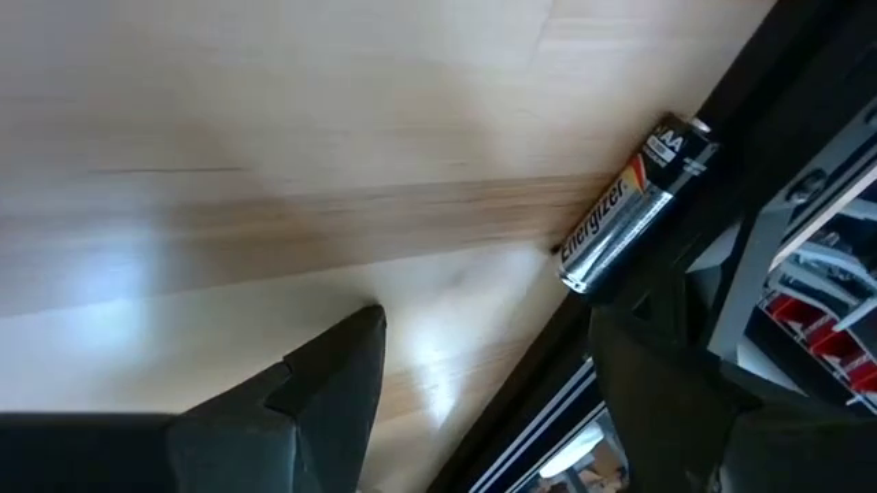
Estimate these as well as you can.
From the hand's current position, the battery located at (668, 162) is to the right.
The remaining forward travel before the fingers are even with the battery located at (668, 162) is 0.3 inches.
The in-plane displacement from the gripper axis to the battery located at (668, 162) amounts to 1.6 inches right and 1.5 inches up.
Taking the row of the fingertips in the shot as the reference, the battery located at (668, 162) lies above it.
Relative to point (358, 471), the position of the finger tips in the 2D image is higher.
